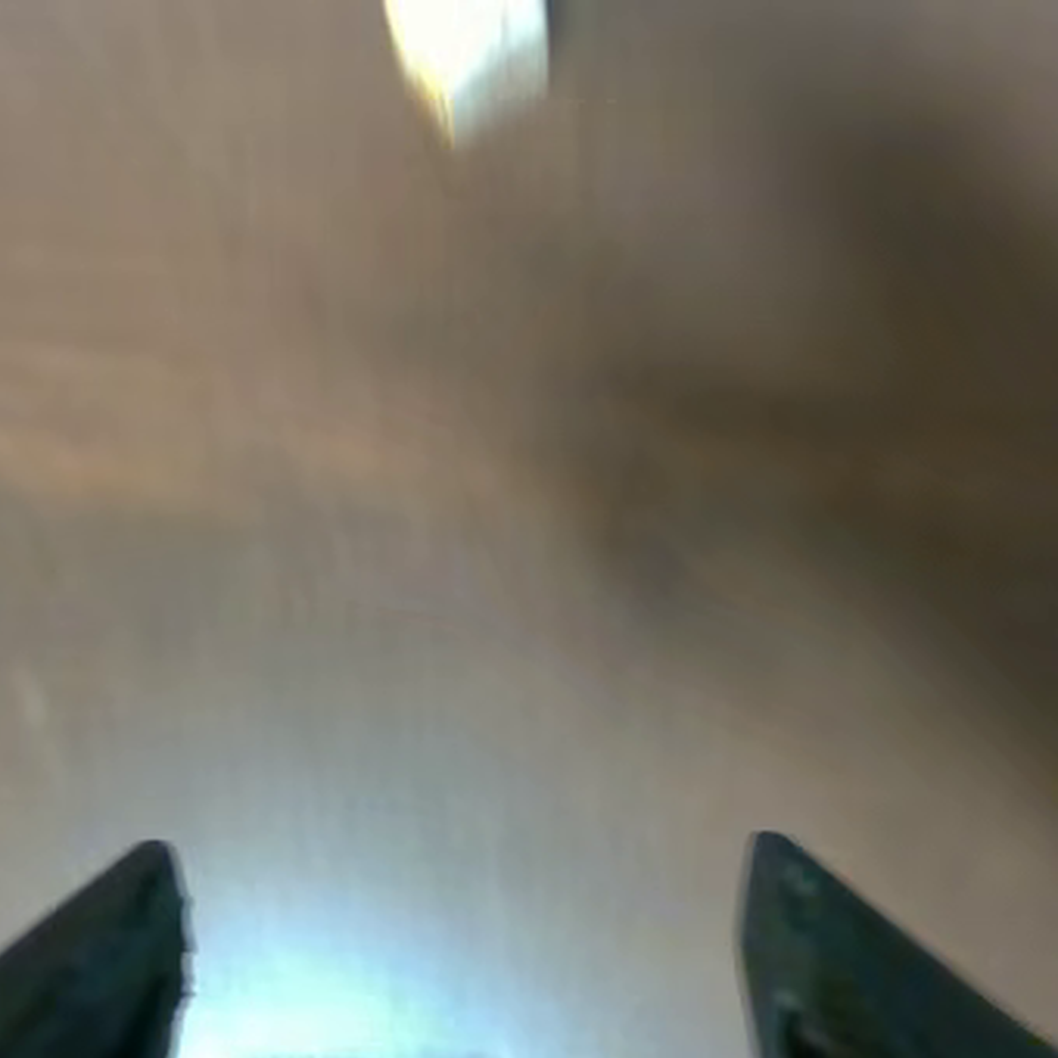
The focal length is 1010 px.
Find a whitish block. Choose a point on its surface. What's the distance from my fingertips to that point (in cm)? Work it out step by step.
Where the fingertips would meet: pixel (442, 926), depth ≈ 9.5 cm
Whitish block: pixel (499, 66), depth ≈ 25.1 cm
Ahead = object depth - fingertip depth = 25.1 - 9.5 = 15.6 cm
Right of the fingertips ≈ 1.4 cm
Down from the fingertips ≈ -15.7 cm
Total distance = √(ahead² + right² + down²) = √(15.6² + 1.4² + (-15.7)²) = 22.2 cm
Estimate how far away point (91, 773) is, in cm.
24.8
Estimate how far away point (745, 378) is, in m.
0.250
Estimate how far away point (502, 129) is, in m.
0.268
